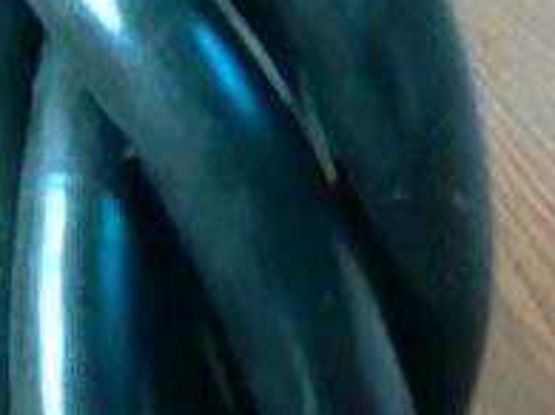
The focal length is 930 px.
i need the depth for the surface at column 206, row 228
Answer in cm. Answer: 6.0 cm
From the surface at column 308, row 206, how far is the surface at column 27, row 316? Answer in cm. Answer: 2.1 cm
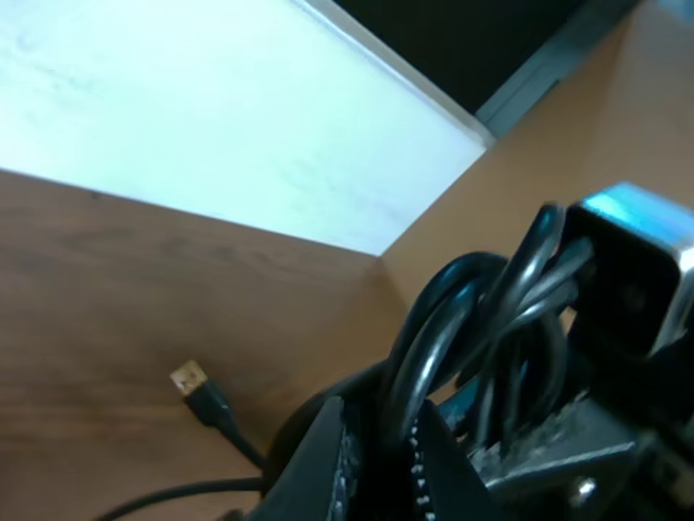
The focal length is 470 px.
i need the depth for the surface at column 200, row 100
Answer in cm. Answer: 63.4 cm
From the surface at column 253, row 440, how far is the surface at column 208, row 430? Answer in cm. Answer: 5.6 cm
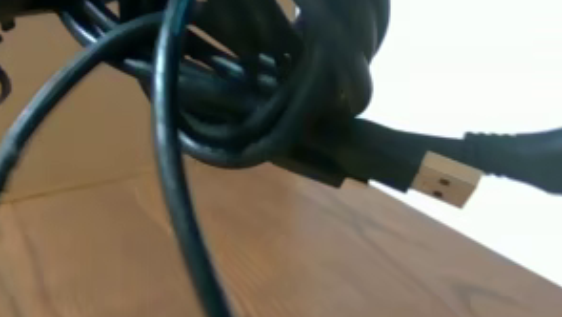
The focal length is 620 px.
i need the depth for the surface at column 376, row 21
Answer in cm. Answer: 12.7 cm
From the surface at column 115, row 170, how far is the surface at column 458, row 149? Answer in cm. Answer: 96.7 cm
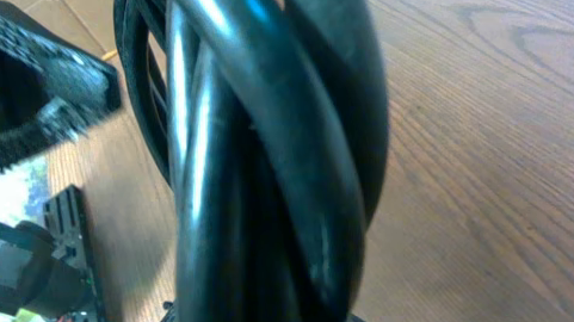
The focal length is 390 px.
i need the depth for the surface at column 504, row 113
Answer in cm. Answer: 46.5 cm
From the surface at column 516, row 155, how far is the surface at column 59, row 179? Answer in cm. Answer: 69.4 cm
